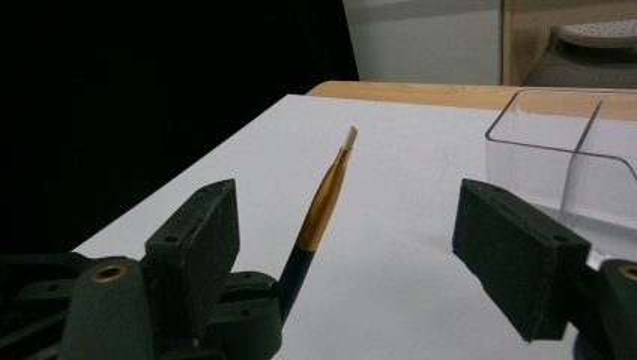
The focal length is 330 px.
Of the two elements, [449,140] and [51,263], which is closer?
[51,263]

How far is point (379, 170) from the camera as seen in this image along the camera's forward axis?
36.0 centimetres

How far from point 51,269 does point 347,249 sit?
0.208m

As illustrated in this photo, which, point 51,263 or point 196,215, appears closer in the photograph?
point 196,215

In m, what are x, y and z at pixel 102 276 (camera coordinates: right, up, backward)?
(-0.043, -0.020, -0.065)

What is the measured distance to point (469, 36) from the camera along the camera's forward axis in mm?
1298

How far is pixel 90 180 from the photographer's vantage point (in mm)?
910

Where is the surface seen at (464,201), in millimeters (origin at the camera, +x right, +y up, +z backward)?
(43, -7, -96)

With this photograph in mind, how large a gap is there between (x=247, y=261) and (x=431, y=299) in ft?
0.558

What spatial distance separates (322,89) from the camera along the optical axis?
2.118ft

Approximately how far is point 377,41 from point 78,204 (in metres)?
1.371

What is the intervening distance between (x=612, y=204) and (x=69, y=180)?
1.078 metres

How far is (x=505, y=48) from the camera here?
125.9cm

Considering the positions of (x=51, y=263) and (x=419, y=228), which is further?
(x=419, y=228)

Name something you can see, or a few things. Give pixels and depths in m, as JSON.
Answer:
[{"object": "paintbrush", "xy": [322, 207], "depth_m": 0.098}]

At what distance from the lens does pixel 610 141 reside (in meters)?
0.194

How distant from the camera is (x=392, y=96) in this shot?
52.5cm

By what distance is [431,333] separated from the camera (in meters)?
0.210
